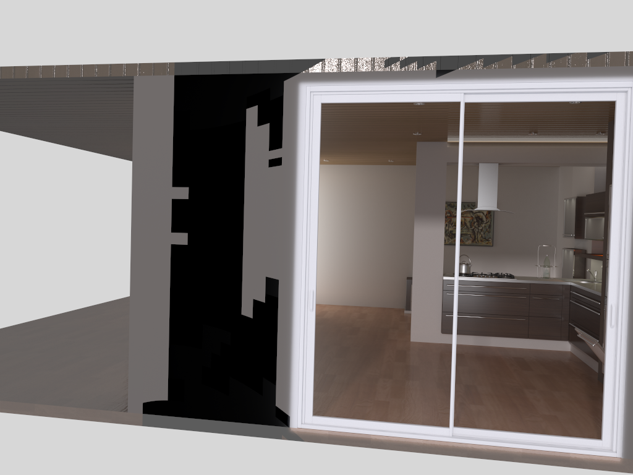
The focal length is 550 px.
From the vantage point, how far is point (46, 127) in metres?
7.00

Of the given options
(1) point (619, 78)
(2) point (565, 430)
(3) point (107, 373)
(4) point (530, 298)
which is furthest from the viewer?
(4) point (530, 298)

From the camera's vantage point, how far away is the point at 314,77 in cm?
411

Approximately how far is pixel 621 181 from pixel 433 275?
371 centimetres

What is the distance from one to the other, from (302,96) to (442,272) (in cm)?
399

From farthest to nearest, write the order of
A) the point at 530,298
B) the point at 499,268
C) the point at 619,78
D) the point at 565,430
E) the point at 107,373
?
the point at 499,268
the point at 530,298
the point at 107,373
the point at 565,430
the point at 619,78

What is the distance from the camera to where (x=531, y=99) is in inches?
154

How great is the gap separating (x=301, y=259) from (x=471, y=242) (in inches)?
262

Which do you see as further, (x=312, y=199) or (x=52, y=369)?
(x=52, y=369)

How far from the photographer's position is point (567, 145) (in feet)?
23.2

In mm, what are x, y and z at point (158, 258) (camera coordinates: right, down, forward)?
(-1256, 170, 4359)

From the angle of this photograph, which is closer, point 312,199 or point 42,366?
point 312,199

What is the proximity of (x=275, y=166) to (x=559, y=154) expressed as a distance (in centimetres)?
453

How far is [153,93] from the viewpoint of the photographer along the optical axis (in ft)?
14.2

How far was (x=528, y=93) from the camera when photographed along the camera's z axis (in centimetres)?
391

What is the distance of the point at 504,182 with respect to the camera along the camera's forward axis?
1001 centimetres

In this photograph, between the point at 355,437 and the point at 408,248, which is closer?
the point at 355,437

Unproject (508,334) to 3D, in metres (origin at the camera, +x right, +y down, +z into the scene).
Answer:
(2.50, 1.27, 7.15)

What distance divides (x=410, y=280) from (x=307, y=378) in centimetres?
588

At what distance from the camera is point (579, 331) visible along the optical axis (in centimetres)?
500

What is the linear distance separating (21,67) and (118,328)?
4260mm

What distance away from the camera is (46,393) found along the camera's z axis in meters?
4.84

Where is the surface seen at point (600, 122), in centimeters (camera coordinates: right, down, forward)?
(295, -120, 570)
